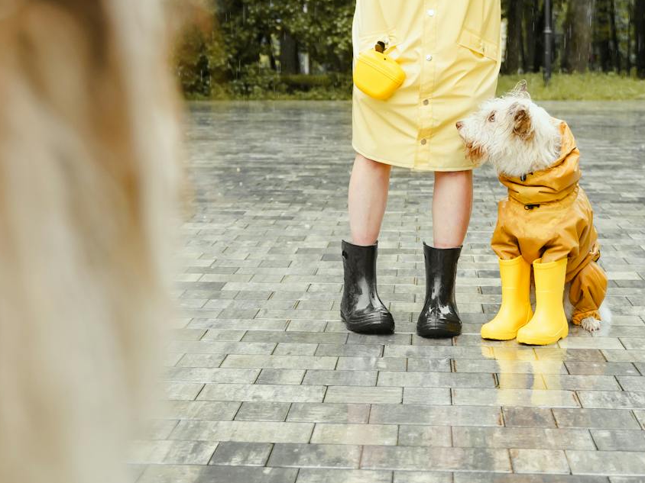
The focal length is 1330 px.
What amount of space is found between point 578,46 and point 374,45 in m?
22.2

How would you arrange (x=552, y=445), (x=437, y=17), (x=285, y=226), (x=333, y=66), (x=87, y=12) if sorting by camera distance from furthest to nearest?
(x=333, y=66) → (x=285, y=226) → (x=437, y=17) → (x=552, y=445) → (x=87, y=12)

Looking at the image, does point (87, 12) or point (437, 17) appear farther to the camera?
point (437, 17)

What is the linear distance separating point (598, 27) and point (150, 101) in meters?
51.8

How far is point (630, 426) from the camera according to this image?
420 centimetres

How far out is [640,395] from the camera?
4570mm

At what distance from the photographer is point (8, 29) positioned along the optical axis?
82 cm

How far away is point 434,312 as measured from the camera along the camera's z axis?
543 centimetres

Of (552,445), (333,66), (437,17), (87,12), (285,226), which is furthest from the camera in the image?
(333,66)

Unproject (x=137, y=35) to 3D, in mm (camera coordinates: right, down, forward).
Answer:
(-127, -143, 907)

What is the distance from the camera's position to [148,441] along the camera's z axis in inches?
158

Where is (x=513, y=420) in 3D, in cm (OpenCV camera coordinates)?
(59, 56, 428)

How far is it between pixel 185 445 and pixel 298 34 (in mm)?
22746

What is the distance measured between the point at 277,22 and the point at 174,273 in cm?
2552

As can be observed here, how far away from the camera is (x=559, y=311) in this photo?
5.32 metres

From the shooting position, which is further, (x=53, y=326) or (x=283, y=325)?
(x=283, y=325)

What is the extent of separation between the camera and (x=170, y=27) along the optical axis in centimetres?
97

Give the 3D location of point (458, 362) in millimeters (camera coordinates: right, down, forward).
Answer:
(502, 445, 5050)

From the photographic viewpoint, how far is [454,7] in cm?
527

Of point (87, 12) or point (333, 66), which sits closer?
point (87, 12)

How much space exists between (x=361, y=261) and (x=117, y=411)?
4515 mm

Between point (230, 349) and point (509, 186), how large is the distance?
1.26m

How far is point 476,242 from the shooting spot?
8046mm
